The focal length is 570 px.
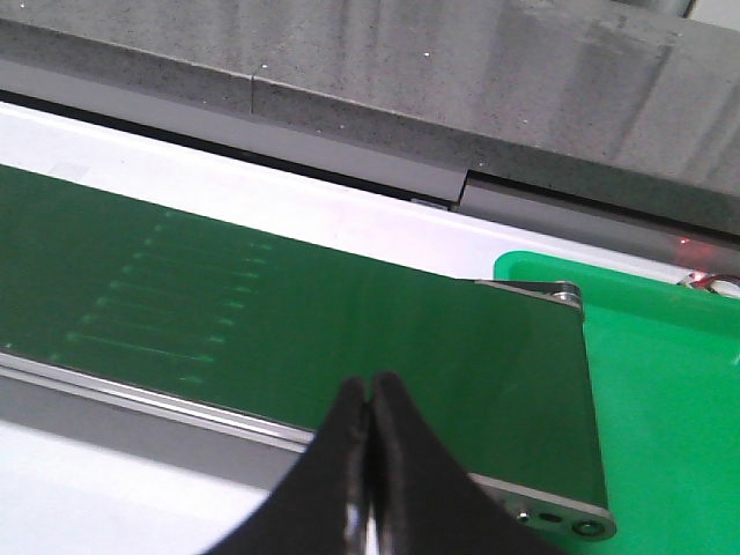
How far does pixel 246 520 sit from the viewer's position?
0.221 feet

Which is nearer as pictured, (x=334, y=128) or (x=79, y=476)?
(x=79, y=476)

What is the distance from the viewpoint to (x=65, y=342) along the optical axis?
12.20 inches

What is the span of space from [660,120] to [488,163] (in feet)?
0.729

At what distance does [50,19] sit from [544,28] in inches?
24.06

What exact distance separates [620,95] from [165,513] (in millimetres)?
617

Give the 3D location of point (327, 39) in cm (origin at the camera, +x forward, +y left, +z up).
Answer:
(62.6, 4.2, 24.5)

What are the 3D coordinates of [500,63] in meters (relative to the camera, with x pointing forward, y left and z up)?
(0.667, -0.156, 0.234)

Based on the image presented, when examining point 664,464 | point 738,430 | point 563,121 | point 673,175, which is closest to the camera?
point 664,464

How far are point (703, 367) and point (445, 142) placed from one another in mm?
290

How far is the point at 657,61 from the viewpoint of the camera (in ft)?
2.532

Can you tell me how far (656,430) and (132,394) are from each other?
354 mm

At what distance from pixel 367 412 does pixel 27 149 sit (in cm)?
56.3

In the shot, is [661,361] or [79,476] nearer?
[79,476]

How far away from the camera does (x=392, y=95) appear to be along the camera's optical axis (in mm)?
551

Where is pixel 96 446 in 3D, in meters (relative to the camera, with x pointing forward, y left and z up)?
(0.338, 0.159, -0.107)

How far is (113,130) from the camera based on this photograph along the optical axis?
0.588m

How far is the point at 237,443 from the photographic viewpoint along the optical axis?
0.340 metres

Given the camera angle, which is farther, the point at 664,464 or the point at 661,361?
the point at 661,361

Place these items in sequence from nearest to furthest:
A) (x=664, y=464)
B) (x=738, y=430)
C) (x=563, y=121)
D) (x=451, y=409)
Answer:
1. (x=451, y=409)
2. (x=664, y=464)
3. (x=738, y=430)
4. (x=563, y=121)

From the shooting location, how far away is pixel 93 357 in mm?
306

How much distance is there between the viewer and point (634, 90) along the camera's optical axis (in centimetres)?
67.4

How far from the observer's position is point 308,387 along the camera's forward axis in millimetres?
315
